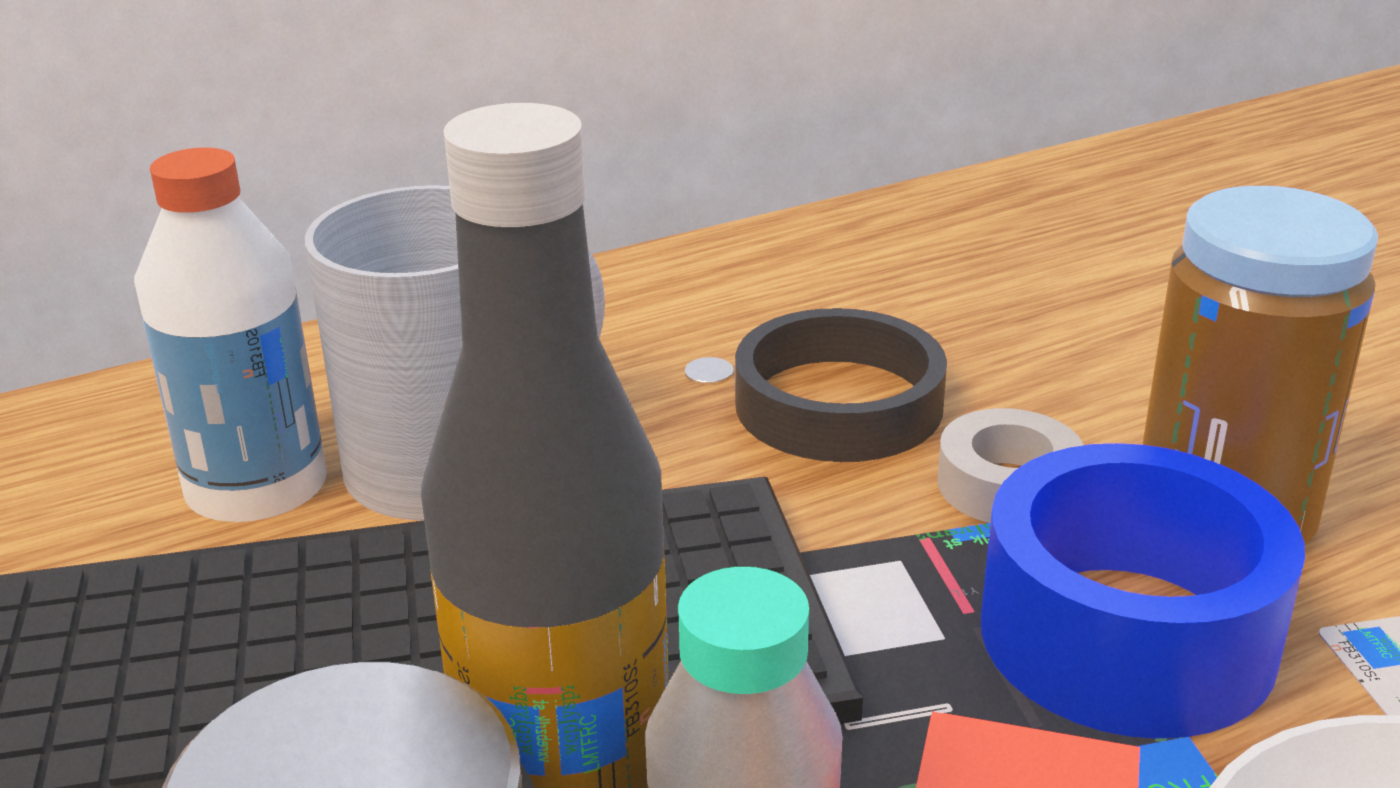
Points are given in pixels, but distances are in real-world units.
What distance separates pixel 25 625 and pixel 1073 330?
47.1 cm

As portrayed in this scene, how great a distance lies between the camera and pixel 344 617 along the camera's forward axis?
1.735 feet

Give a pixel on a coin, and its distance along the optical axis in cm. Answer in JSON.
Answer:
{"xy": [709, 371], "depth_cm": 70.1}

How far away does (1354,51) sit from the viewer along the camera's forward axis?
119.3cm

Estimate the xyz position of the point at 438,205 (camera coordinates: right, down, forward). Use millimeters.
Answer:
(-106, -76, 623)

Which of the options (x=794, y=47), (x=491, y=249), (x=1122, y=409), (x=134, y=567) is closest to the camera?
(x=491, y=249)

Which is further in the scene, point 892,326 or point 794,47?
point 794,47

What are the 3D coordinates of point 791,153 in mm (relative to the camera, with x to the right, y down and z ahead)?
(59, -154, 987)

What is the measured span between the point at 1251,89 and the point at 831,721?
0.932 meters

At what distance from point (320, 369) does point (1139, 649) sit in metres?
0.400

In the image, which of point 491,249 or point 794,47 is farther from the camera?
point 794,47

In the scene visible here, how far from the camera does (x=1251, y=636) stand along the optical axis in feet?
1.581

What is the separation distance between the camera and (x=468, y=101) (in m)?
0.866

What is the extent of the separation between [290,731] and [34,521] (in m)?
0.302

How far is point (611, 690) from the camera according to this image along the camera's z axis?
387mm

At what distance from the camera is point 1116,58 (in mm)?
1081

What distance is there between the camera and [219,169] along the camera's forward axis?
0.555 meters

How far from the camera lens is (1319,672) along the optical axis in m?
0.524
